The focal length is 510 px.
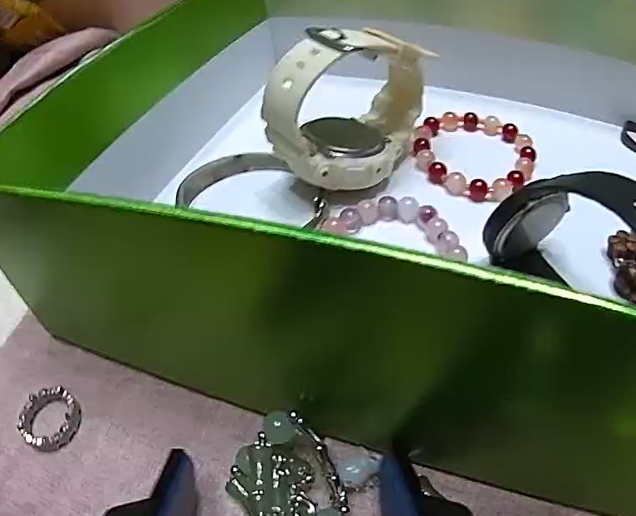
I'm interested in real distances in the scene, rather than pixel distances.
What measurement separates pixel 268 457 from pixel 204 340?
3.3 cm

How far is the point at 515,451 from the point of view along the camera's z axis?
99mm

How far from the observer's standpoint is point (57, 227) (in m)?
0.106

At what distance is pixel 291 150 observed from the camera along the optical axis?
181 millimetres

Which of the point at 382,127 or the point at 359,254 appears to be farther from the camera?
the point at 382,127

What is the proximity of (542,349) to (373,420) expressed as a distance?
2.00 inches

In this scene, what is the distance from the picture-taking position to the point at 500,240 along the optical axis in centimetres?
15.2

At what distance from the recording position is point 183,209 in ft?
0.284

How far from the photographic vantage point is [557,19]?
20.6 cm

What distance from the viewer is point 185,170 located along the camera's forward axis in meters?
0.226

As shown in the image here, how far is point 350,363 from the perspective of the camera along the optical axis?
0.099m

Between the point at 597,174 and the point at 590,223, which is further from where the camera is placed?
the point at 590,223

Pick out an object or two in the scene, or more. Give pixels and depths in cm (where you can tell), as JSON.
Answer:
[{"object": "green box", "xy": [379, 323], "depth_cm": 8.6}, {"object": "cream watch", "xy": [345, 116]}, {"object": "black watch", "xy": [586, 224], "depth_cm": 17.9}, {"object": "green-bead necklace", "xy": [291, 494]}]

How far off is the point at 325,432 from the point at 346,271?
0.066m

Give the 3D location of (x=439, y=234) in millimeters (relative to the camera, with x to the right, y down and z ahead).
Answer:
(42, -9, 175)

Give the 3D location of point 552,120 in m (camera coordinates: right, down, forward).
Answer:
(0.117, -0.072, 0.232)

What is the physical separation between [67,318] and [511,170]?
0.181 m
